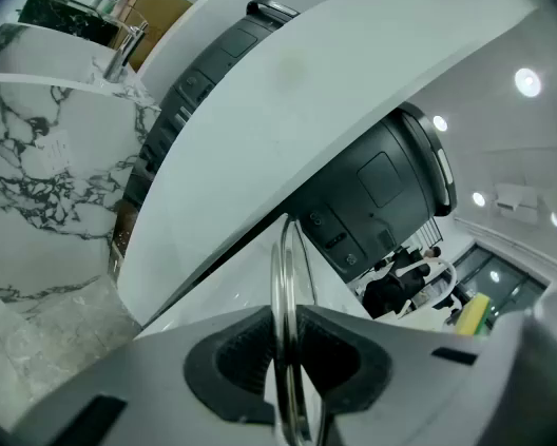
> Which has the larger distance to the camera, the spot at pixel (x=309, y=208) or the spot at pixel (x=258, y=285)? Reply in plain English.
Looks like the spot at pixel (x=309, y=208).
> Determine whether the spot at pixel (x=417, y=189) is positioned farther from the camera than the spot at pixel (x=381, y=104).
Yes
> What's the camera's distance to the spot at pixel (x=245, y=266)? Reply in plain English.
Depth: 20.6 centimetres.
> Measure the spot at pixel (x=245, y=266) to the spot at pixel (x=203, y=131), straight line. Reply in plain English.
~23.3 centimetres
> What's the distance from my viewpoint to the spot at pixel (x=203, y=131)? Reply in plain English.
Estimated at 23.5 centimetres.
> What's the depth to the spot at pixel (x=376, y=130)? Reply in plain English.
Roughly 40.7 centimetres.
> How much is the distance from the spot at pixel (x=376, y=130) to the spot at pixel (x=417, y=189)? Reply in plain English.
About 25.1 centimetres.
